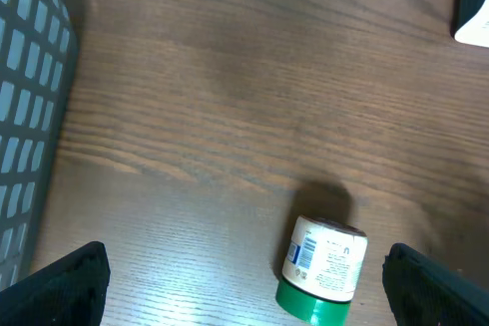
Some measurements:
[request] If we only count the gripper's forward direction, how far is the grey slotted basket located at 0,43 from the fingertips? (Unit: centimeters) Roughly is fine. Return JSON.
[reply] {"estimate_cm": 14}
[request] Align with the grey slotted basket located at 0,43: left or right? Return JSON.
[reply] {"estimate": "left"}
